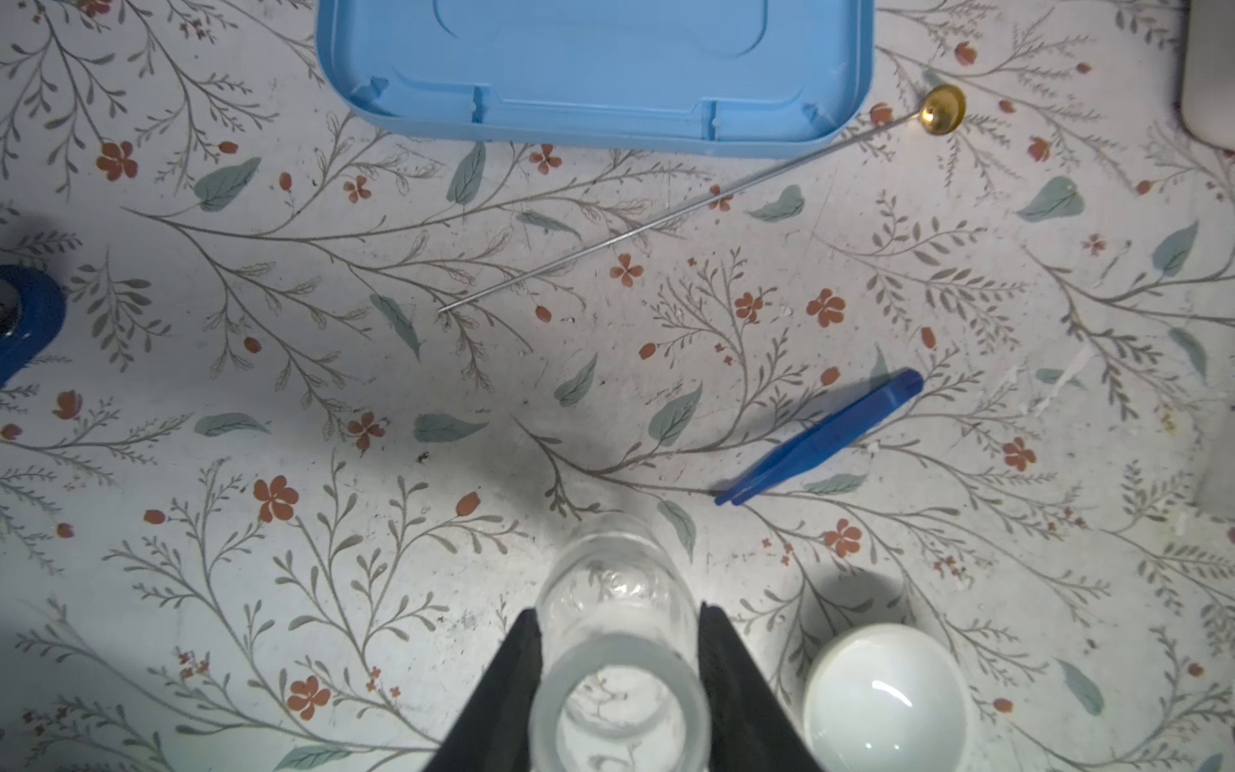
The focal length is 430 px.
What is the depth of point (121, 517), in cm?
18.4
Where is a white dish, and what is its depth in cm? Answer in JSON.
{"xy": [885, 695], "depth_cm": 17.0}
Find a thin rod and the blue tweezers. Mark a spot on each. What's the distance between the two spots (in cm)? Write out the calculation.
Thin rod: pixel (667, 217), depth ~ 19.5 cm
Blue tweezers: pixel (822, 438), depth ~ 17.5 cm
Difference across the image ~ 10.9 cm
Depth difference = 19.5 - 17.5 = 2.0 cm
Straight-line distance = sqrt(difference across the image**2 + depth difference**2) = sqrt(10.9**2 + 2.0**2) = 11.1 cm
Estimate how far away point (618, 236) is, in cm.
19.4
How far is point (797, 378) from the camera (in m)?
0.196
